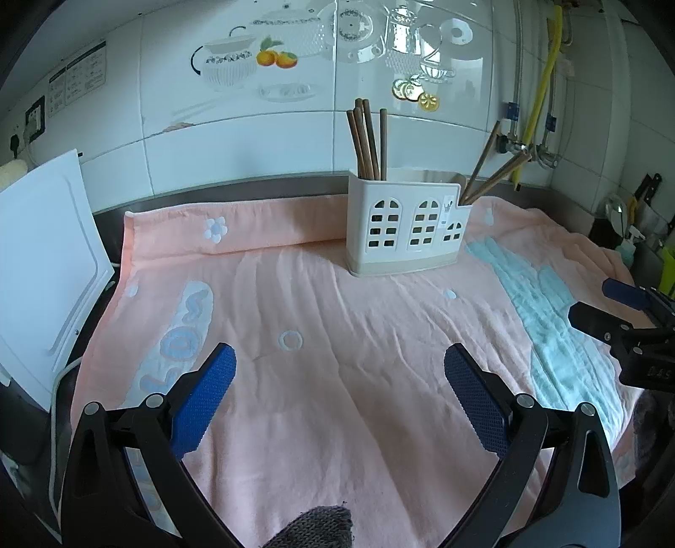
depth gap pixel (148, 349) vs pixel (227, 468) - 0.090 m
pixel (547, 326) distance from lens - 0.288 m
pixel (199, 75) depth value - 0.272 m
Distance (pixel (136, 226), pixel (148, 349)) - 0.210 m
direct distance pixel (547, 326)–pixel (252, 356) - 0.400 m
